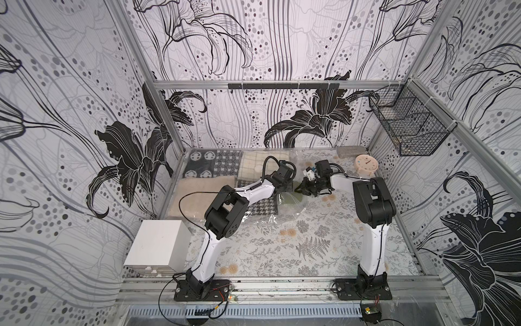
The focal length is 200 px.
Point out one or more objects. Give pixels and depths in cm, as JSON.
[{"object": "pink round clock", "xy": [365, 162], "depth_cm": 112.8}, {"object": "black patterned folded cloth", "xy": [198, 162], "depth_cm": 111.4}, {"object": "black wire basket", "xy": [414, 120], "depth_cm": 90.9}]
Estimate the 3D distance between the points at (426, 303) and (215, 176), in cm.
101.8
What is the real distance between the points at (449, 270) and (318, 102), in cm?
88.5
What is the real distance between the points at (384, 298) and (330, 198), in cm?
44.5
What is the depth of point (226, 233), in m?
0.557
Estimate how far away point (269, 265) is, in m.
0.814
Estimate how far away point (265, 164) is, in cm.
78.0
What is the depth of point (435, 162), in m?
0.801
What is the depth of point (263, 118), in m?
1.114
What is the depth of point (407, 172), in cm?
96.6
